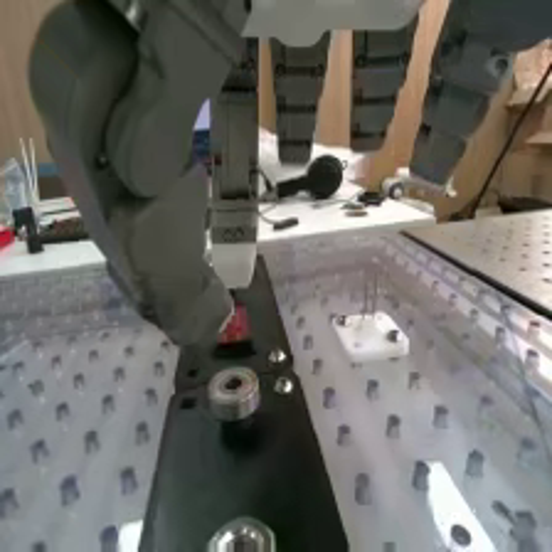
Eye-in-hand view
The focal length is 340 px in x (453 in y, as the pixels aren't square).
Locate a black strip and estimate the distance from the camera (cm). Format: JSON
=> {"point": [289, 474], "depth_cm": 13}
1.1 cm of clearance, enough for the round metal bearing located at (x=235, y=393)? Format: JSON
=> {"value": false}
